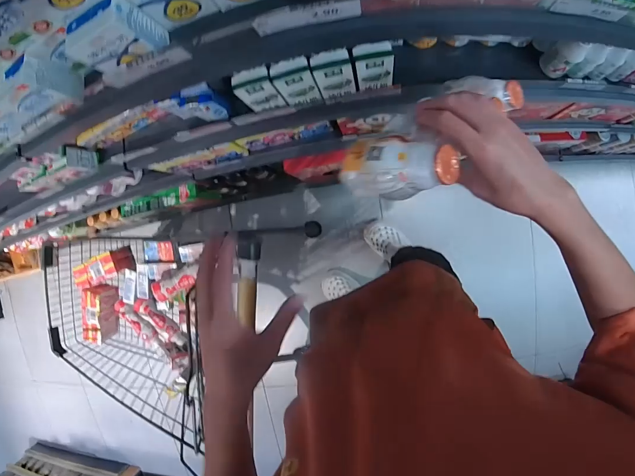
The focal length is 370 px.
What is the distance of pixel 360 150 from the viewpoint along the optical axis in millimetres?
318

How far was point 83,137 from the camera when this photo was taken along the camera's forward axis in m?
0.59

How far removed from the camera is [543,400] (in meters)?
0.22

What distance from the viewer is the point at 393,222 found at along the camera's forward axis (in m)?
1.36

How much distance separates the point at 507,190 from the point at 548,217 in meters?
0.05

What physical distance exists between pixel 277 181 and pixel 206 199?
26.7 cm

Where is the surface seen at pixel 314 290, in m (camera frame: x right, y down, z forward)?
(-0.014, 0.209, 1.440)

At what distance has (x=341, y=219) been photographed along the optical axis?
1380 mm

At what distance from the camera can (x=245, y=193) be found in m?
1.32

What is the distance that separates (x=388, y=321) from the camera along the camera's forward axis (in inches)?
16.66

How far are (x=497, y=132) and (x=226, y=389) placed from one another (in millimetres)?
349

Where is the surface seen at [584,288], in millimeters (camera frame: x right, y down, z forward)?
(278, 45, 302)

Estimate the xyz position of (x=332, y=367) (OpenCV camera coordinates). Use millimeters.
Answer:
(16, 142, 382)

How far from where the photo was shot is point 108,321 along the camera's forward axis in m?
1.04

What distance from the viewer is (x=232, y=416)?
33.8cm
